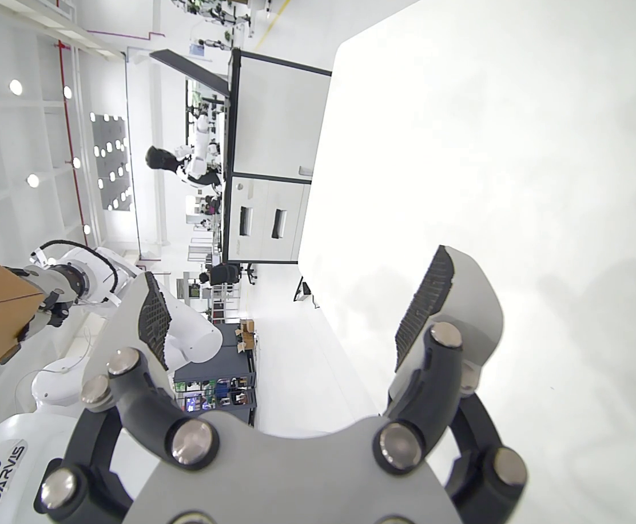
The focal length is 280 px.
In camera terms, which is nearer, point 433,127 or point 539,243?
point 539,243

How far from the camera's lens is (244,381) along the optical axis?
15.168 ft

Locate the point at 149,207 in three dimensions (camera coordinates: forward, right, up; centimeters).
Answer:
(614.7, -400.3, 125.5)

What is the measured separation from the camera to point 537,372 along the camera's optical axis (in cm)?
23.8

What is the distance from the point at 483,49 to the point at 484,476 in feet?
1.258

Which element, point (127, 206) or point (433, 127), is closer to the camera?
point (433, 127)

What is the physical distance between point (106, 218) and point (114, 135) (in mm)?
1887

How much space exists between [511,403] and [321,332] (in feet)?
7.438

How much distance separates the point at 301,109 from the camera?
900 millimetres

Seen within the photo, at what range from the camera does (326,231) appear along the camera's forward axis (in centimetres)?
66.8

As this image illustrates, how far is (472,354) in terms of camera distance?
78 millimetres

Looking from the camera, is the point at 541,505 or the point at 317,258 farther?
the point at 317,258

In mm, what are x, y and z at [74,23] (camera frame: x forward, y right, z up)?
(4278, -4474, 4407)

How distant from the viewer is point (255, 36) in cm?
516.4

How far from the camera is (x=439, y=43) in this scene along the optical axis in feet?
1.129

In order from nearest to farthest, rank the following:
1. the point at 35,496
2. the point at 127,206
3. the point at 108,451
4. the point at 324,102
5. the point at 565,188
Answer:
the point at 108,451
the point at 565,188
the point at 35,496
the point at 324,102
the point at 127,206

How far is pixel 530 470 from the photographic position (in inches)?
9.24

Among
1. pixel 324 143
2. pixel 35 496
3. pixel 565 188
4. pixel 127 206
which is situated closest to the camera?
pixel 565 188

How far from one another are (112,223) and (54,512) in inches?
305.63

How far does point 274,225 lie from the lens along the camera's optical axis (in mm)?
1079

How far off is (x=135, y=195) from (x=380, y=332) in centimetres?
720.5

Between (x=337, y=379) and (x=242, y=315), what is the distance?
3763 millimetres

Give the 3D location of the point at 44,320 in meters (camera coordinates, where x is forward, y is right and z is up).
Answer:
(0.289, -0.320, -0.069)
